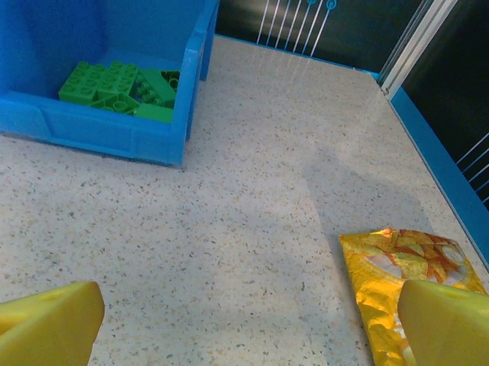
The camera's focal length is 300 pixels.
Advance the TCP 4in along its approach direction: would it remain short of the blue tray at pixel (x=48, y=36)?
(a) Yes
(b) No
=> a
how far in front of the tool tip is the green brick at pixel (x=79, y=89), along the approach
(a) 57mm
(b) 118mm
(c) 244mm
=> c
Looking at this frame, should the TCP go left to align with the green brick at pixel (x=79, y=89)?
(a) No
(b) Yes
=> b
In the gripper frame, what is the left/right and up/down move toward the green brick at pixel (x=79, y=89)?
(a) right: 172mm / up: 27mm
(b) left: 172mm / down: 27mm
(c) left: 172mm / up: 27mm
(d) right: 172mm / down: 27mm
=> c
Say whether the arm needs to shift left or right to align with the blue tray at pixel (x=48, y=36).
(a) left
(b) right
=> a
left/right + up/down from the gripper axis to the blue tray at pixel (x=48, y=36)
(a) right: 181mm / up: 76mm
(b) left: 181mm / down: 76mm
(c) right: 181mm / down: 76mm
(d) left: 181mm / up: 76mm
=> d
